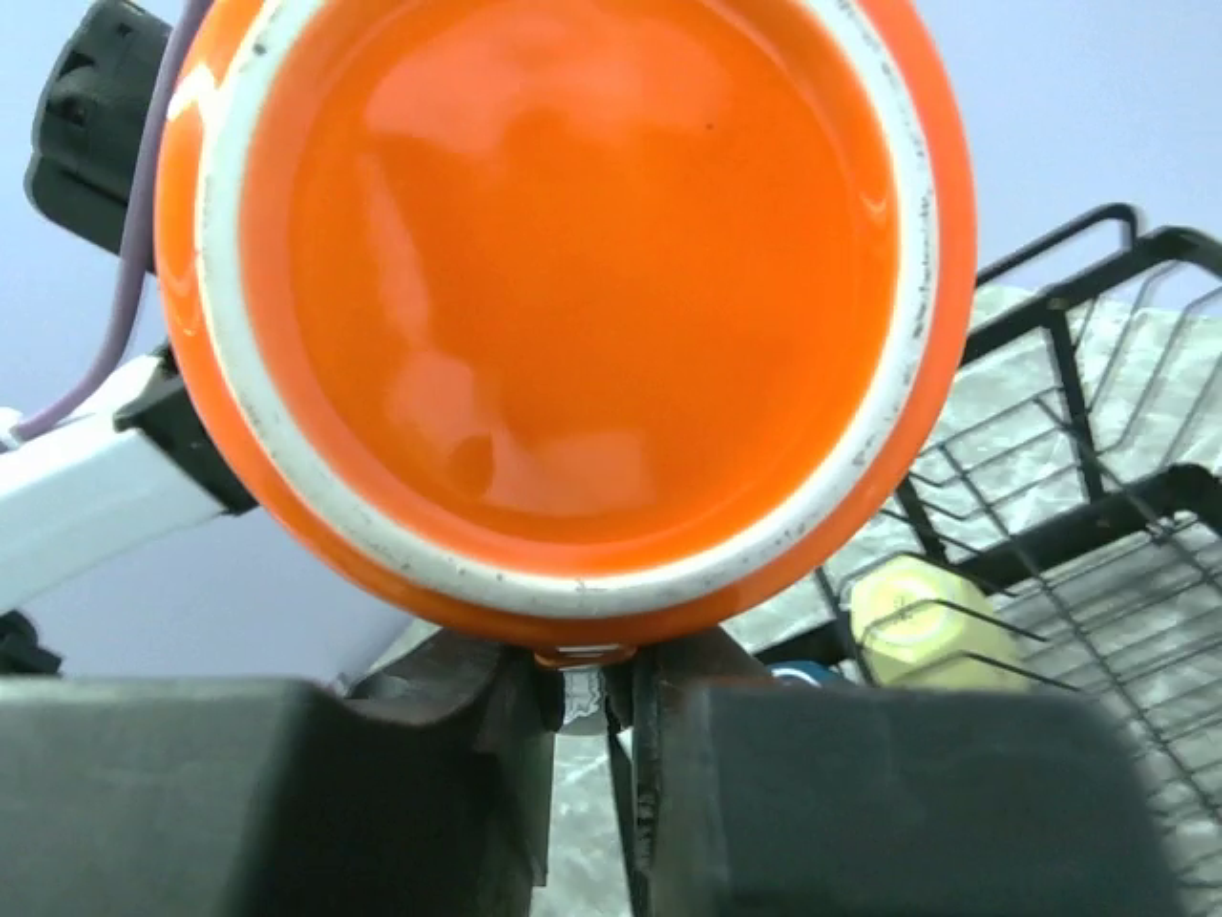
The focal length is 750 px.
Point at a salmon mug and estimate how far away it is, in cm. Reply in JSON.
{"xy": [566, 300], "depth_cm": 8.4}
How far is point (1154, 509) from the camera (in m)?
0.454
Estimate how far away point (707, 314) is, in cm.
8.6
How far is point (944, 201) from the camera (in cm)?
7.9
